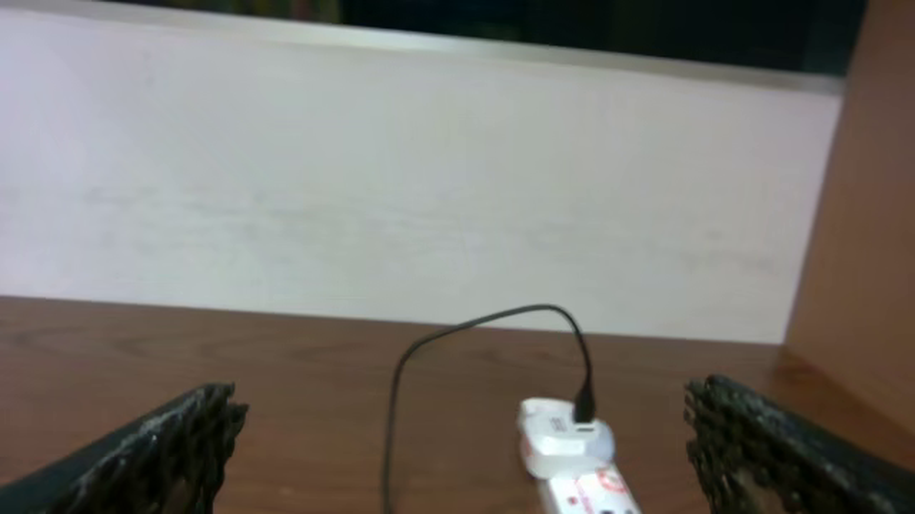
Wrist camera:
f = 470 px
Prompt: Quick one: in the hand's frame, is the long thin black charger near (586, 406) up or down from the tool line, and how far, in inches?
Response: For the arm to point straight at the long thin black charger near (586, 406), its up/down shift in the gripper's own frame is 7.4 in down.

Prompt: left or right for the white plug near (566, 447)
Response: To grasp the white plug near (566, 447), the jaws have to slide right.

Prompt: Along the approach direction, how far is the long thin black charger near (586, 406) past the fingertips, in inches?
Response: The along-axis distance from the fingertips to the long thin black charger near (586, 406) works out to 8.3 in.

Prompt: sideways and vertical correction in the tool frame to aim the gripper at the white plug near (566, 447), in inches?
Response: The in-plane displacement from the gripper axis to the white plug near (566, 447) amounts to 3.3 in right and 8.0 in down.

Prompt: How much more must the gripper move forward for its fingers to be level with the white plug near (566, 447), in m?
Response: Projected onto the approach axis, the distance from the fingertips to the white plug near (566, 447) comes to 0.183 m.

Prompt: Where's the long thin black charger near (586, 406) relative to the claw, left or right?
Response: To reach the long thin black charger near (586, 406), the hand has to go right.

